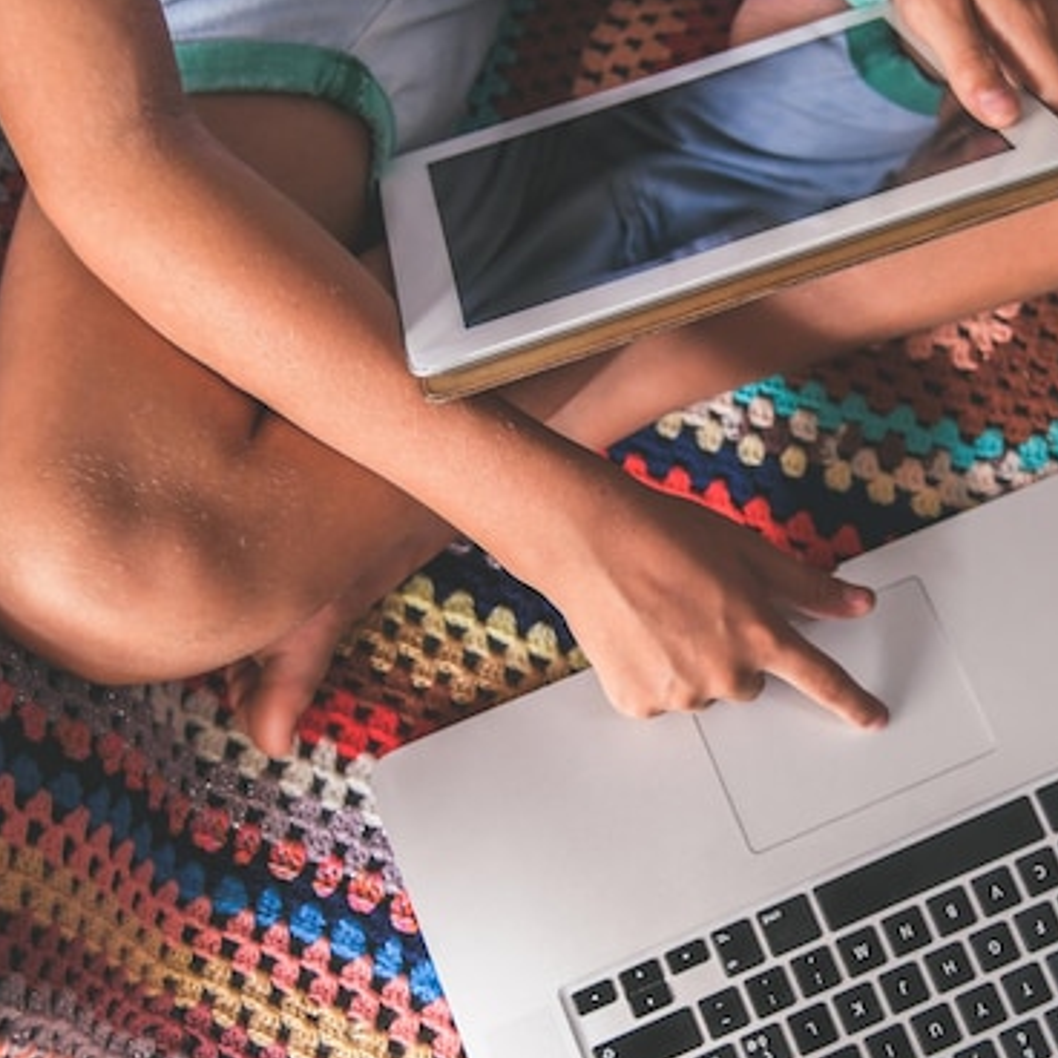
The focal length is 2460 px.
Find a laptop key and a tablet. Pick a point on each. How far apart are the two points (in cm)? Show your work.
Laptop key: pixel (930, 863), depth ≈ 93.3 cm
Tablet: pixel (691, 196), depth ≈ 89.6 cm
Gap in the image plane ≈ 26.4 cm
Depth gap = 93.3 − 89.6 = 3.7 cm
Straight-line distance = √(gap in the image plane² + depth gap²) = √(26.4² + 3.7²) = 26.7 cm
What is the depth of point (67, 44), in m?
0.86
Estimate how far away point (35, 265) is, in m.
0.93
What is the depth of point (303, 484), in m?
0.94
